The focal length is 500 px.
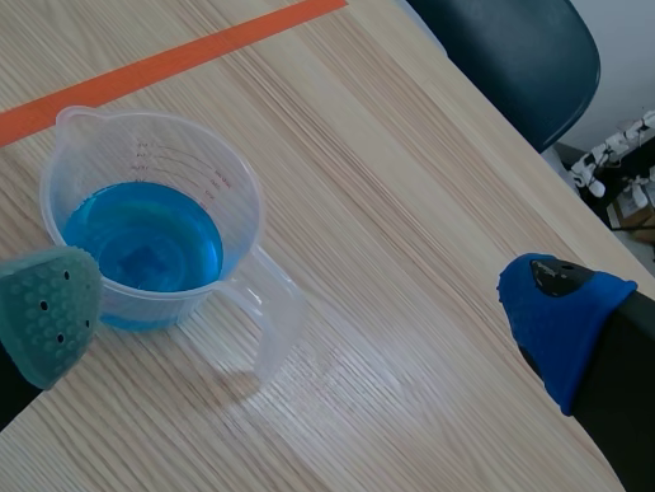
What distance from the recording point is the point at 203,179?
0.264m

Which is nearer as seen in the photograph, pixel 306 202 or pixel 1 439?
pixel 1 439

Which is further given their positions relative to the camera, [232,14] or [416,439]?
[232,14]

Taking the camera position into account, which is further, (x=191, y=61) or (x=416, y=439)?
(x=191, y=61)

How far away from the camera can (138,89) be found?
341 millimetres

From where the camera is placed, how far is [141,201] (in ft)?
0.906

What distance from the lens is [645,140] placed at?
151.1 centimetres

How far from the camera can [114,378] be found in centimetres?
25.9

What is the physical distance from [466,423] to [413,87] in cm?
30.3

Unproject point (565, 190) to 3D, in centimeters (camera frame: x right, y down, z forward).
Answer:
(24.4, -5.7, 50.0)

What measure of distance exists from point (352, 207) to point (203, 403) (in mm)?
176

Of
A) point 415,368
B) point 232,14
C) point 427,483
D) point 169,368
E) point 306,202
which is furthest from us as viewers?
point 232,14

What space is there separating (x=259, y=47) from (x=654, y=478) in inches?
15.69

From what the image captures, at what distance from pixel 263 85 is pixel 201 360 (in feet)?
0.717

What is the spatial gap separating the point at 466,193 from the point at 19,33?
0.348 meters

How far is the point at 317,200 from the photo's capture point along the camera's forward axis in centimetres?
36.3

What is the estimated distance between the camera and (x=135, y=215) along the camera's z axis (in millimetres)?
279

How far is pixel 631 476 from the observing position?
0.082 metres

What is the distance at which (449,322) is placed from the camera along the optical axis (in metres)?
0.366

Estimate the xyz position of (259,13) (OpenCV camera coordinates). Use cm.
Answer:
(-5.7, -19.6, 42.3)

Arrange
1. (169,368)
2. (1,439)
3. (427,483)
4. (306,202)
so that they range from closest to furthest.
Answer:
1. (1,439)
2. (169,368)
3. (427,483)
4. (306,202)

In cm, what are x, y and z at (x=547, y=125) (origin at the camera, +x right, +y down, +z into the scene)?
(23.9, -13.1, 52.9)

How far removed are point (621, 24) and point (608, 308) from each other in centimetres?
148.1
